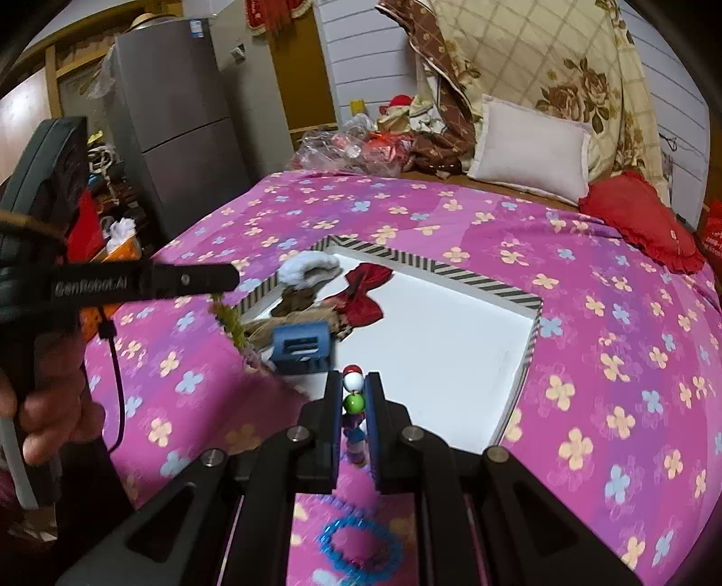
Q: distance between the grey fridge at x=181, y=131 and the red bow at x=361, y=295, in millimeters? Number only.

1305

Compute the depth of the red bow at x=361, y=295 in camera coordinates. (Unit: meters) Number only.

0.344

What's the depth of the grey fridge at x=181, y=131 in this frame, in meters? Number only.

0.940

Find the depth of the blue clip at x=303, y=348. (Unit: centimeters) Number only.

29.5

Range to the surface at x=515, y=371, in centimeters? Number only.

24.0

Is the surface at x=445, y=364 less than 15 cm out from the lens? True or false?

false

